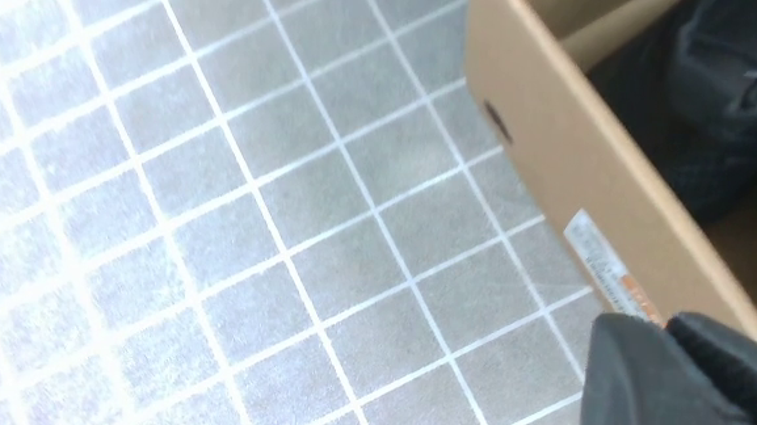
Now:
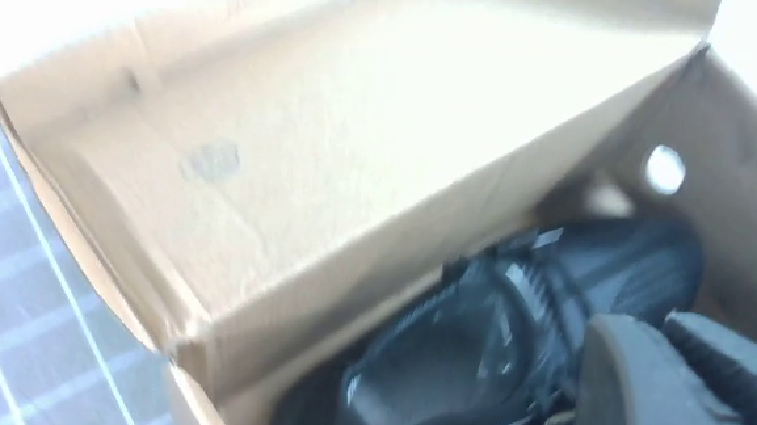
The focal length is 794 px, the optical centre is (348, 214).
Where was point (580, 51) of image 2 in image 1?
out of view
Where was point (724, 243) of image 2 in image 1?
out of view
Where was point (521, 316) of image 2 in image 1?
out of view
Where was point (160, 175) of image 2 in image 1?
out of view
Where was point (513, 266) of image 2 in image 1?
out of view
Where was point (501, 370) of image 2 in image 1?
out of view
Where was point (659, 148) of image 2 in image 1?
out of view
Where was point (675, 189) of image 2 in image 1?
out of view
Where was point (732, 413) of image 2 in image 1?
on the gripper
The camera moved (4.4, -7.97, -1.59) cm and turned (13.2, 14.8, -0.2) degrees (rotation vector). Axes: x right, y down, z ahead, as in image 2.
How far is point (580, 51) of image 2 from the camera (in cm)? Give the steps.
In image 1: out of view, so can't triangulate
Depth by eye ≈ 40.3 cm
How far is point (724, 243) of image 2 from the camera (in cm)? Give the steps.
In image 1: out of view, so can't triangulate
Depth by eye ≈ 45.5 cm
